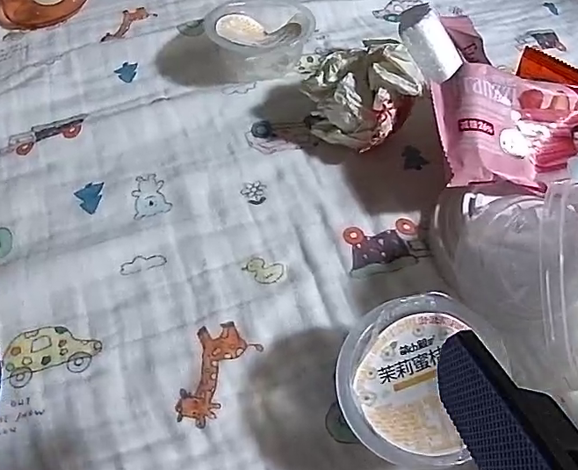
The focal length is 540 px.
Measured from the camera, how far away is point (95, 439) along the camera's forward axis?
203mm

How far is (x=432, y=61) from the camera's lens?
0.285 m

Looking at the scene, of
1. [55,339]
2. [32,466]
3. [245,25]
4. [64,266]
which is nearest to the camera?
[32,466]

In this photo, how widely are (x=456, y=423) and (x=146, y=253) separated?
0.603 feet

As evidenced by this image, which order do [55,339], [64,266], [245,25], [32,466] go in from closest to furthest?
[32,466] → [55,339] → [64,266] → [245,25]

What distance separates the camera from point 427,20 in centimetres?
28.1

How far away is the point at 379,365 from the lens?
20.6cm

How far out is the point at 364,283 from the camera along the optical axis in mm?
257

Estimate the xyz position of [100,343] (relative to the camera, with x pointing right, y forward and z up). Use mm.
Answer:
(-83, 228, -50)

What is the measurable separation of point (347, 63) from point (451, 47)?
63 millimetres

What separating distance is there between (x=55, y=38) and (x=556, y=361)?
377 mm

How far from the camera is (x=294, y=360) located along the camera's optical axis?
232mm

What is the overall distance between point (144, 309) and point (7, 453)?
9.1 centimetres

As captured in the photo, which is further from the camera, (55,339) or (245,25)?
(245,25)

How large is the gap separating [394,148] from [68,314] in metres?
0.200

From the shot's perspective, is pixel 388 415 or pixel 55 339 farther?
pixel 55 339

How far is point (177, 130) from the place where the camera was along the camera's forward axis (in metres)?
0.305

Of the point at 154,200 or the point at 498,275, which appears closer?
the point at 498,275

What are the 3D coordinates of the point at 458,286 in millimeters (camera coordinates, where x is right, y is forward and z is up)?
(82, 253, -26)

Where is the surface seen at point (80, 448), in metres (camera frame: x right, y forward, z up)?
(-0.083, 0.200, -0.090)

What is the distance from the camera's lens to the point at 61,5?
1.167 feet

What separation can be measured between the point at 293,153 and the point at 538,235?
15.0cm

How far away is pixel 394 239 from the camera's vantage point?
27.3cm
